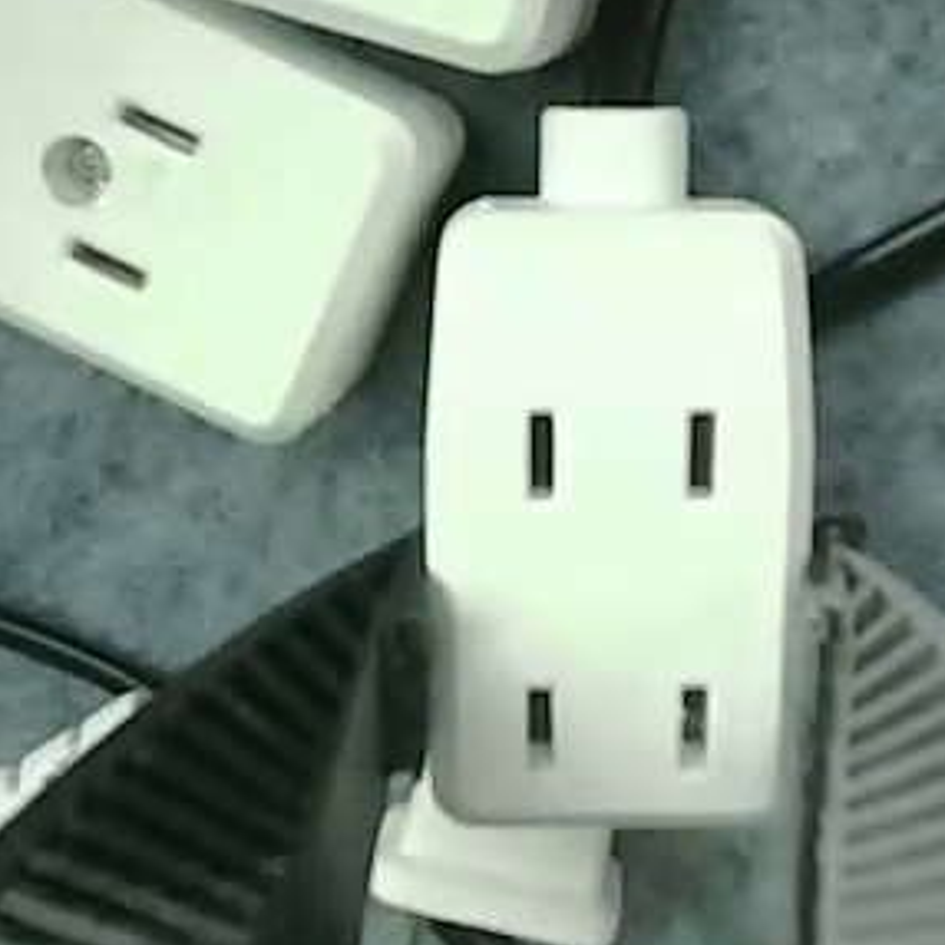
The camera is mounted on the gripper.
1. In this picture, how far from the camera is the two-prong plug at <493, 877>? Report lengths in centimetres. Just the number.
12.4
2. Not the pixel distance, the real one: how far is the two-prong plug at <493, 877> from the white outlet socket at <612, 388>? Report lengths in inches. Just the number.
1.8
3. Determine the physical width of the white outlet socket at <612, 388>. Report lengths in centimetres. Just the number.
2.8
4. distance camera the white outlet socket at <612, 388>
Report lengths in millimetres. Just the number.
108
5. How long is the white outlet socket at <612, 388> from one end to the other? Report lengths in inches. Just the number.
2.1
